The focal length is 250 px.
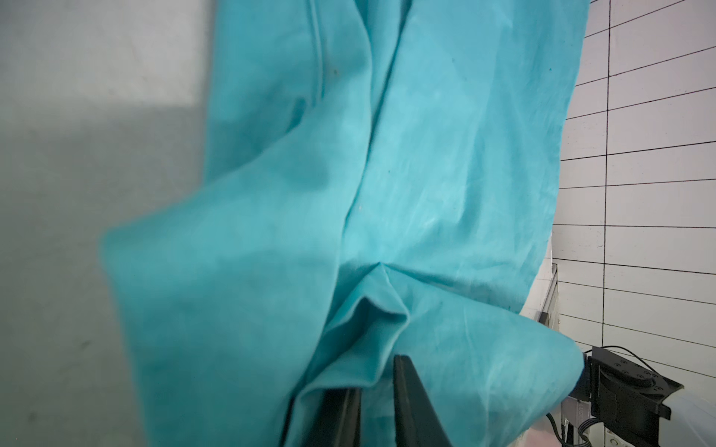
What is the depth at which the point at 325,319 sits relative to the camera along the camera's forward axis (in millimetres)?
81

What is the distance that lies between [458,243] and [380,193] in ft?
0.207

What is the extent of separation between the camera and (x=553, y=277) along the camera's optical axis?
59.1 centimetres

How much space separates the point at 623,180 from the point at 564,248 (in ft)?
0.566

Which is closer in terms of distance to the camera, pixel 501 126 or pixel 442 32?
pixel 442 32

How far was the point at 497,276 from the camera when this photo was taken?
0.545 ft

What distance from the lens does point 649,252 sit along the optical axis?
0.506m

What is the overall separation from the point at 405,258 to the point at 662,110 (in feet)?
2.159

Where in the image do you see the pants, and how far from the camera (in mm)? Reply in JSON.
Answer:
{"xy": [426, 174], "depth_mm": 111}

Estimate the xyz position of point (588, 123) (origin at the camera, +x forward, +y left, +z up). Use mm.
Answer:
(520, -462, 195)

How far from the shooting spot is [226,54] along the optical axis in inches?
2.57

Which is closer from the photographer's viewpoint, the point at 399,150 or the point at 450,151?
the point at 399,150

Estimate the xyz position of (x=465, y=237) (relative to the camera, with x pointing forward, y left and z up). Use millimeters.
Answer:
(137, -54, -8)

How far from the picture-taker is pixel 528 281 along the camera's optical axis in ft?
0.659

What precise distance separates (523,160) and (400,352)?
152mm

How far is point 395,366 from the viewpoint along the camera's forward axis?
83 mm

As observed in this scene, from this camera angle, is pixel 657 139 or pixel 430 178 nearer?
pixel 430 178

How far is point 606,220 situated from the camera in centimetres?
53.6
